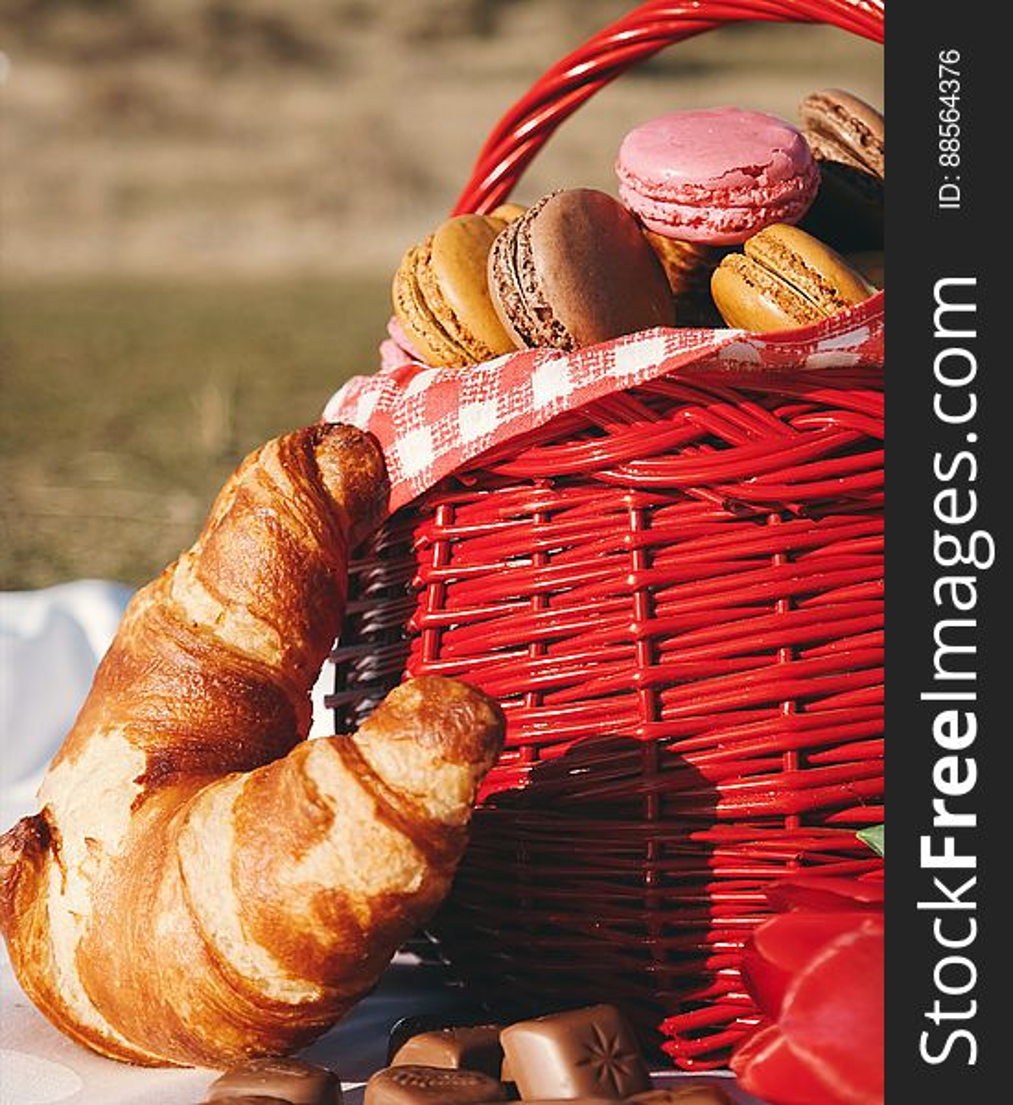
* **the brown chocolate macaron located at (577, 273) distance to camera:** 52.0 centimetres.
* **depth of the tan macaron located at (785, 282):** 51.6 centimetres.
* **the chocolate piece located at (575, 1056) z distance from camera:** 47.3 centimetres.
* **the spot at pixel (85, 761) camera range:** 53.9 centimetres.
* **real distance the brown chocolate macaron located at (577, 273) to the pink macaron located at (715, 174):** 4.3 centimetres.
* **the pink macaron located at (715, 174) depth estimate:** 53.4 centimetres.
